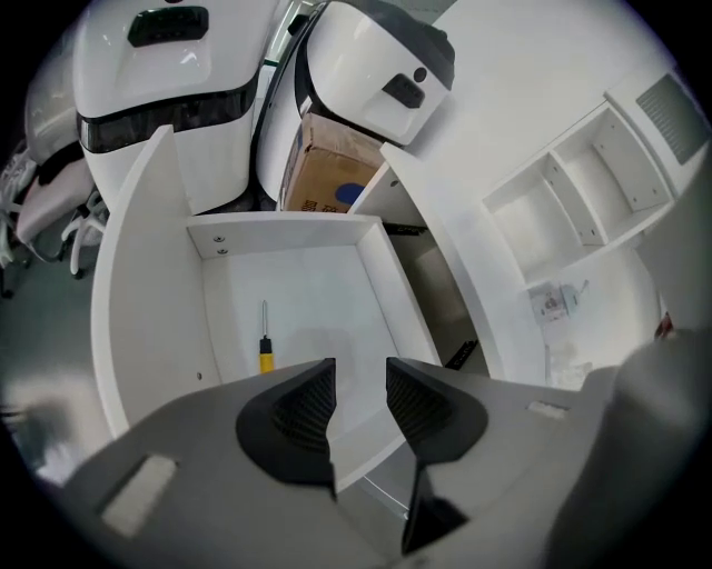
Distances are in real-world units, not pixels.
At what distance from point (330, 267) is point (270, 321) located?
14.8cm

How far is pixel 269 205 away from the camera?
0.632m

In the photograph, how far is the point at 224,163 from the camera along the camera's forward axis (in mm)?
404

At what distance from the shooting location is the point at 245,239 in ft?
0.709

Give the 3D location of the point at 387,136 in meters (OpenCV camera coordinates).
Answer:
(0.106, -0.530, 0.490)

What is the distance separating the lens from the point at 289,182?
1.132 feet

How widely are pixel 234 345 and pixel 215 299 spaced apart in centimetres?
7.4

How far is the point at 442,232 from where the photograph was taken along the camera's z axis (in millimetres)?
161

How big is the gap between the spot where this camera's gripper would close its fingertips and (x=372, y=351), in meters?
0.201

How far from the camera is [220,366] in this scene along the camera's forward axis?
179mm

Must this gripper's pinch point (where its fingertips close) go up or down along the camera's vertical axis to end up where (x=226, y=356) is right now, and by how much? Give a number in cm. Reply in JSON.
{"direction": "down", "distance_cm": 5.1}

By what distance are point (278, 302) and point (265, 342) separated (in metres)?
0.065

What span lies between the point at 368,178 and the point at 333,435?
0.503m

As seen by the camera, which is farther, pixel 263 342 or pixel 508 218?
pixel 508 218

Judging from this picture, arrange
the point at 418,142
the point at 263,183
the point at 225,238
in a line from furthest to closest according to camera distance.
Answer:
the point at 418,142
the point at 263,183
the point at 225,238

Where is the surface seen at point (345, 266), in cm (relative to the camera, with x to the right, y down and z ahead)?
(-2.6, -3.2, 33.8)

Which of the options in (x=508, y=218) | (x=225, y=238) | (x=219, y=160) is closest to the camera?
(x=225, y=238)

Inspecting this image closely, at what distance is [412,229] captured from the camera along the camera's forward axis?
0.432m

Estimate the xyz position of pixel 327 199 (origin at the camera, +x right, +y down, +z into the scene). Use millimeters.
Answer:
(-74, -200, 378)

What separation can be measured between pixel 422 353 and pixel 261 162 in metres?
0.854

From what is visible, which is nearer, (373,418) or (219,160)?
(373,418)

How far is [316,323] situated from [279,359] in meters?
0.080

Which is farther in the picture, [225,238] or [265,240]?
[265,240]

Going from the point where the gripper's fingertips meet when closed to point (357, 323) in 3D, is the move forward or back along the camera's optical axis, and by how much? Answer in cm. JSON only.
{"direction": "forward", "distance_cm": 19.3}

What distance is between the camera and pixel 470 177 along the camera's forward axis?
1.814 feet

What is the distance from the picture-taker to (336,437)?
0.684 feet

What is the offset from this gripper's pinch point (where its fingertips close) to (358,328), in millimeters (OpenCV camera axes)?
(-7, 32, 191)
